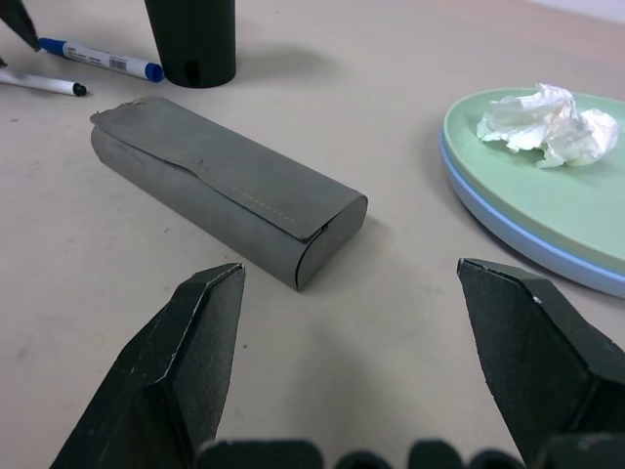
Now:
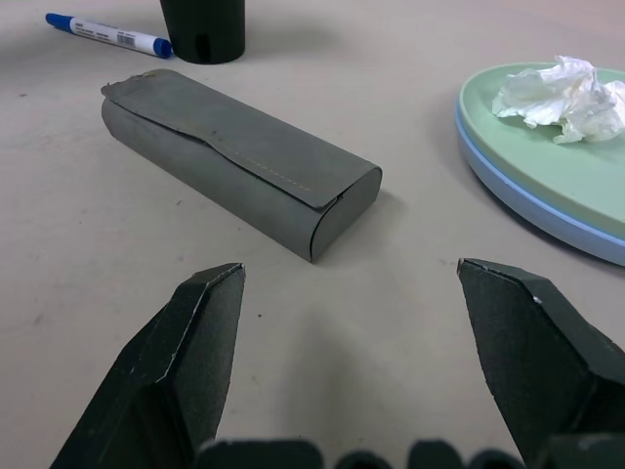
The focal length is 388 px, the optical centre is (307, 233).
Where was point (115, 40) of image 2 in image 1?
[107, 64]
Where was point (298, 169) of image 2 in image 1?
[284, 199]
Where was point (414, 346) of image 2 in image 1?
[399, 376]
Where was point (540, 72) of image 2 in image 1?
[521, 99]
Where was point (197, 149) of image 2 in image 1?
[185, 178]
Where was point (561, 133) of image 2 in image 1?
[543, 158]
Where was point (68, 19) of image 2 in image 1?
[61, 43]
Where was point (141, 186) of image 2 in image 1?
[129, 213]
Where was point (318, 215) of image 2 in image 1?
[303, 246]
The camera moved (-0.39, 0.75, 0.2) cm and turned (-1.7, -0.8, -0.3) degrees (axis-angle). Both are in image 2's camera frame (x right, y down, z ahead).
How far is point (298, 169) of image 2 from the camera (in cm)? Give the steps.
In image 1: (284, 199)
Lens distortion: small
With the camera's turn undone = (284, 199) rotated by (1.7, 0.8, 0.3) degrees = (290, 187)
Disparity in y = 187 - 169 = 18 px
Pixels from centre = 187 - 233 = -46 px
Depth = (focal length * move down - pixels from centre * move ahead) / disparity = (388 * 0.75 - (-46) * 0.2) / 18 = (291 - (-9.2)) / 18 = 300.2 / 18 = 16.7 cm
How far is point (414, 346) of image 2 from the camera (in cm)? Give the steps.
In image 1: (399, 376)
Lens distortion: small
With the camera's turn undone = (399, 376) rotated by (1.7, 0.8, 0.3) degrees = (403, 364)
Disparity in y = 364 - 346 = 18 px
Pixels from centre = 364 - 233 = 131 px
Depth = (focal length * move down - pixels from centre * move ahead) / disparity = (388 * 0.75 - 131 * 0.2) / 18 = (291 - 26.2) / 18 = 264.8 / 18 = 14.7 cm
